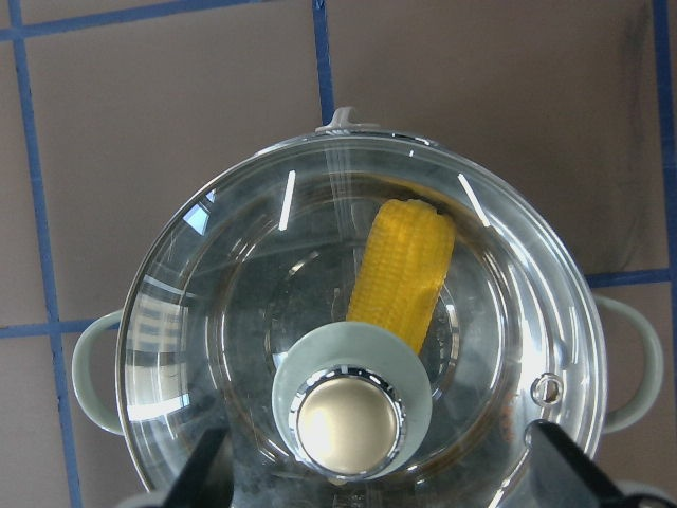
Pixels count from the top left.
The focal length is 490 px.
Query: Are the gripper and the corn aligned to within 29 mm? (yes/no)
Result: No
